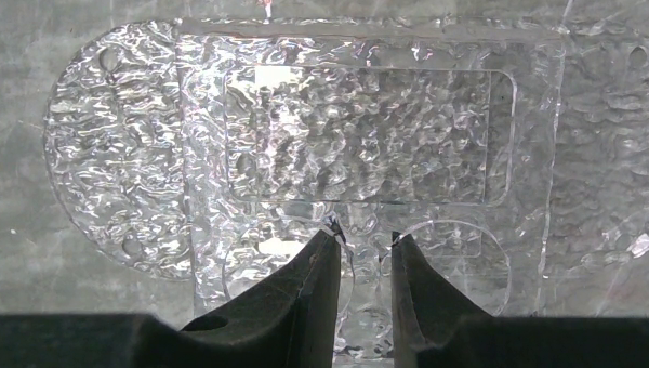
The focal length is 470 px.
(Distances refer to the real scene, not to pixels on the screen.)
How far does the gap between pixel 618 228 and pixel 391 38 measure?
13.8cm

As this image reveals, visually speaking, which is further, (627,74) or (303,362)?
(627,74)

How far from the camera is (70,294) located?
0.792ft

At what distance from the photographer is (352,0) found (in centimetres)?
19.9

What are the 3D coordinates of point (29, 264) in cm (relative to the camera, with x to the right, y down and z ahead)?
(-13.8, 3.8, 24.0)

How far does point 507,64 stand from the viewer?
0.204 metres

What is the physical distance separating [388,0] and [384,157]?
2.79 inches

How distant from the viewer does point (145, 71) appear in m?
0.215

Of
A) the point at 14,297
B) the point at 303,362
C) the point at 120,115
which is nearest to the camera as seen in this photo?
the point at 303,362

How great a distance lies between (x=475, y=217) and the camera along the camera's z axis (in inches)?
8.80

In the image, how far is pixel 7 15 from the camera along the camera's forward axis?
0.712 ft

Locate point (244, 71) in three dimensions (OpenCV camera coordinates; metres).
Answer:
(-0.036, -0.052, 0.221)

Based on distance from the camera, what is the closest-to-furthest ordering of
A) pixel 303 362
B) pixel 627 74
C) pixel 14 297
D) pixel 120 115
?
1. pixel 303 362
2. pixel 627 74
3. pixel 120 115
4. pixel 14 297

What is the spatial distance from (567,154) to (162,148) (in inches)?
7.21

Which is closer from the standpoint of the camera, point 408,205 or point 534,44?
point 534,44

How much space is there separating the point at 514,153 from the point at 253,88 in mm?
126

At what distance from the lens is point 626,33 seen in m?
0.188

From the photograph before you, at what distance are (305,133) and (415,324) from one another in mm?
161

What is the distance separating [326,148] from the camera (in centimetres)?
22.6

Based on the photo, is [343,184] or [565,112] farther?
[343,184]

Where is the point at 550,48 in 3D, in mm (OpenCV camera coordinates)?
(98, -59, 193)

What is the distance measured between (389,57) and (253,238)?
0.111 metres

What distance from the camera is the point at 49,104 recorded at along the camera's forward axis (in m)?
0.223
